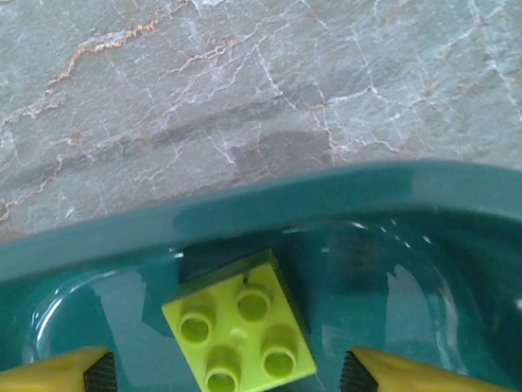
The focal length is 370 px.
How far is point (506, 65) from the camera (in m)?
0.096
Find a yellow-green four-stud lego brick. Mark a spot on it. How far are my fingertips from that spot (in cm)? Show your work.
Where the fingertips would meet: at (228, 363), depth ≈ 9.3 cm
Yellow-green four-stud lego brick: at (237, 327), depth ≈ 9.7 cm
Forward = object depth - fingertip depth = 9.7 - 9.3 = 0.4 cm
Right of the fingertips ≈ 0.2 cm
Down from the fingertips ≈ -0.8 cm
Straight-line distance = √(forward² + right² + down²) = √(0.4² + 0.2² + (-0.8)²) = 0.9 cm
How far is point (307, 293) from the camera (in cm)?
10.9
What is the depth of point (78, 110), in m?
0.113
